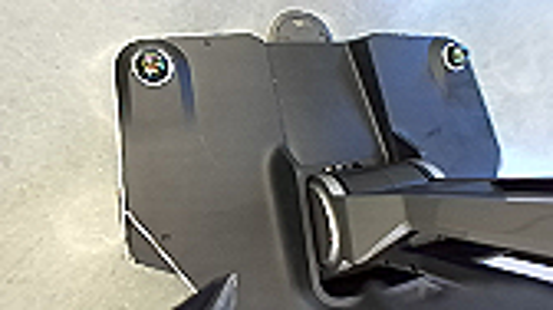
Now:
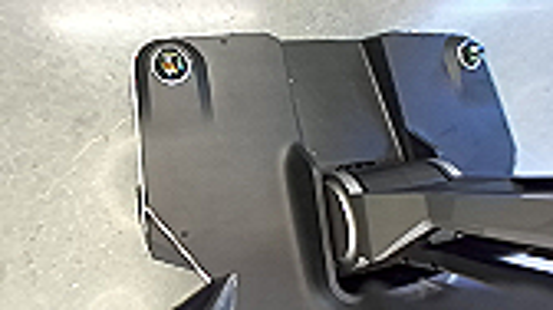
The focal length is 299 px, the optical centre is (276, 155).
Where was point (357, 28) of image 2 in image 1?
[345, 29]
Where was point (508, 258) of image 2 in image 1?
[488, 262]
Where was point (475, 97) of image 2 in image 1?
[459, 99]
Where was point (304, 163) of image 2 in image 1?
[288, 165]
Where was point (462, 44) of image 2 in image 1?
[446, 47]
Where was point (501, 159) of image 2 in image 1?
[485, 162]
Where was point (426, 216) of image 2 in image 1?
[403, 219]
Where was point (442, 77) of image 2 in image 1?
[428, 79]
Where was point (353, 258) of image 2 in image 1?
[336, 262]
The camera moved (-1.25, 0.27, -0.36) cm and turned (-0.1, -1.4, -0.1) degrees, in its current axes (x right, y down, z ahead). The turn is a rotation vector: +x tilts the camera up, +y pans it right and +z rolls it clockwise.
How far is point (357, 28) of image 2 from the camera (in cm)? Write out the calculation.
In image 1: (345, 29)
Lens distortion: small
With the camera's turn undone = (345, 29) rotated by (0.1, 1.4, 0.1) degrees = (353, 28)
Disparity in x = 353 - 357 = -4 px, too small to triangulate
Depth by eye ≈ 87.3 cm
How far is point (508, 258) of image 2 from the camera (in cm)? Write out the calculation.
In image 1: (488, 262)
Lens distortion: small
With the camera's turn undone = (488, 262) rotated by (0.1, 1.4, 0.1) degrees = (499, 264)
Disparity in x = 499 - 508 = -9 px, too small to triangulate
Depth by eye ≈ 25.3 cm
